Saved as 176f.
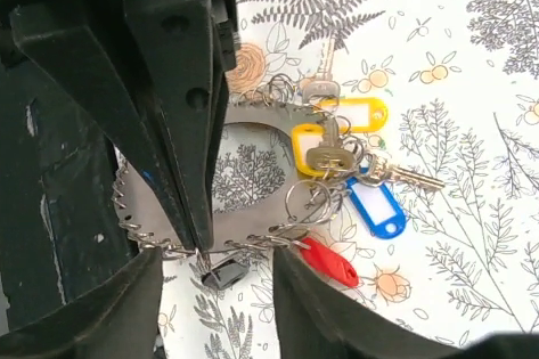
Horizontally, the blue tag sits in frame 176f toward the right.
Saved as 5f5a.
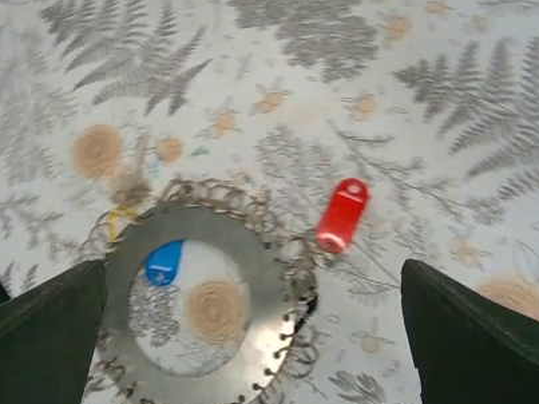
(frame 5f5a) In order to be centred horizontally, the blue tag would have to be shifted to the right.
